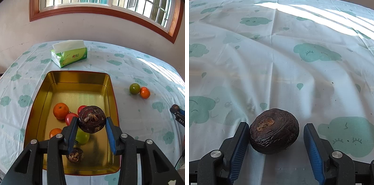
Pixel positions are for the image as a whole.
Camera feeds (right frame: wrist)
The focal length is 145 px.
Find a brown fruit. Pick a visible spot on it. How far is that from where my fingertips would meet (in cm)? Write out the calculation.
Where the fingertips would meet: at (276, 128), depth ≈ 12.9 cm
Brown fruit: at (274, 131), depth ≈ 9.8 cm
Forward = object depth − fingertip depth = 9.8 − 12.9 = -3.1 cm
Right of the fingertips ≈ -0.2 cm
Down from the fingertips ≈ -0.7 cm
Distance = √(forward² + right² + down²) = √((-3.1)² + (-0.2)² + (-0.7)²) = 3.2 cm
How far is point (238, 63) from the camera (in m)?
0.183
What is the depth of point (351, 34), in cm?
25.3
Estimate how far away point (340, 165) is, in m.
0.064
